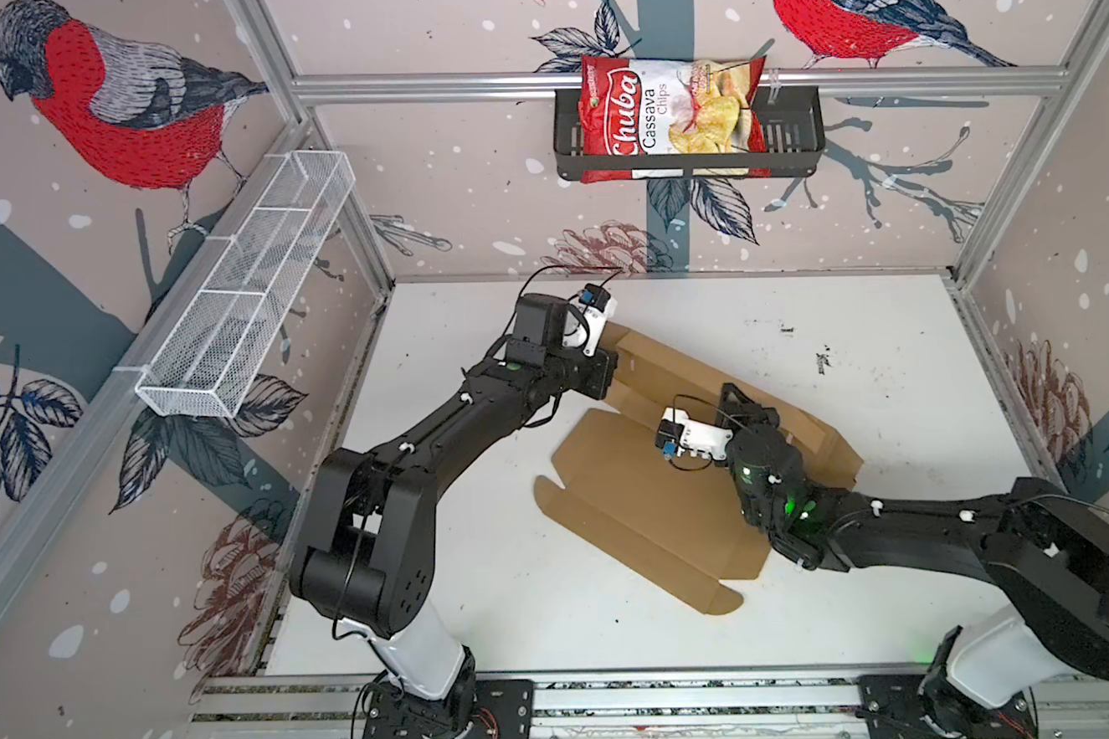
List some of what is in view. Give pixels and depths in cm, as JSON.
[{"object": "white wire mesh basket", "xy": [213, 361], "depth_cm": 71.0}]
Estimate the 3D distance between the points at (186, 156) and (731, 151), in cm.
71.8
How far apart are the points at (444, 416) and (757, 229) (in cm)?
81.0
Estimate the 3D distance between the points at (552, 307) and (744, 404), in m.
0.289
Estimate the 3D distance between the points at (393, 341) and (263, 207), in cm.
36.3
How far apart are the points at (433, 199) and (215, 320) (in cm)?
46.8
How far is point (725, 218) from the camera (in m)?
1.191
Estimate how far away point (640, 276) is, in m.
1.271
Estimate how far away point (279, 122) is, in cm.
95.5
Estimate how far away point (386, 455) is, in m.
0.505
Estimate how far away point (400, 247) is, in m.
1.221
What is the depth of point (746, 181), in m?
1.113
